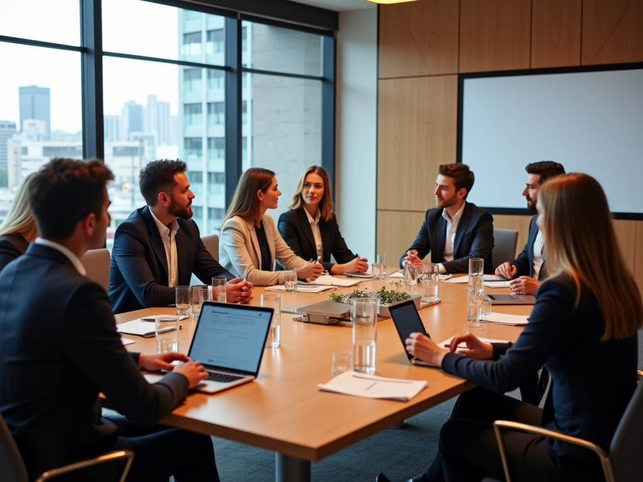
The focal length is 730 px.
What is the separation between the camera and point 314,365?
2.49m

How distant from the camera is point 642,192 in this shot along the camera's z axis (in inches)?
273

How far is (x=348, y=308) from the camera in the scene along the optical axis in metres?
3.27

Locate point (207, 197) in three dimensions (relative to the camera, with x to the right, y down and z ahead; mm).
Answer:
(-1197, -458, 7652)

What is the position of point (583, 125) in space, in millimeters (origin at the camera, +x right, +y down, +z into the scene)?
(2569, -1138, 7156)

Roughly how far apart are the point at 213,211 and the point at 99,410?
5.72 metres

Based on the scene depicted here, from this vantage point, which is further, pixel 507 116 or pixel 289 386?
pixel 507 116

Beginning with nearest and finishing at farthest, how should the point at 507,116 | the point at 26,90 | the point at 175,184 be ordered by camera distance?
the point at 175,184
the point at 26,90
the point at 507,116

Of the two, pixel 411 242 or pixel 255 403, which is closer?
pixel 255 403

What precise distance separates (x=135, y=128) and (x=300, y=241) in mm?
2354

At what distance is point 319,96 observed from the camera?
28.8ft

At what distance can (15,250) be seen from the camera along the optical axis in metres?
3.11

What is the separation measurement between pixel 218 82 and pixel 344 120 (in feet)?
5.85

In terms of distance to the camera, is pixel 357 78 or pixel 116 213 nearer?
pixel 116 213

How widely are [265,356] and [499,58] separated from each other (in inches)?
228

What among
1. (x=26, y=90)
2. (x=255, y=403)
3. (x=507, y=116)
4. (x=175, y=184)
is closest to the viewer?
(x=255, y=403)

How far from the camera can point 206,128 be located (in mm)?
7562

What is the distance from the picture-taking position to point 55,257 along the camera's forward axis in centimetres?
195

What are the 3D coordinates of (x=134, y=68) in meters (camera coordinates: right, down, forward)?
(-1.71, -1.58, 6.66)

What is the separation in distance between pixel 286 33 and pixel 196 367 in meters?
6.63

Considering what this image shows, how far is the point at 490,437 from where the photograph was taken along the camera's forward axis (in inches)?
90.4

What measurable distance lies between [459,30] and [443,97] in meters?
0.72

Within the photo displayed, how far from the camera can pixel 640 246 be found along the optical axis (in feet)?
22.9
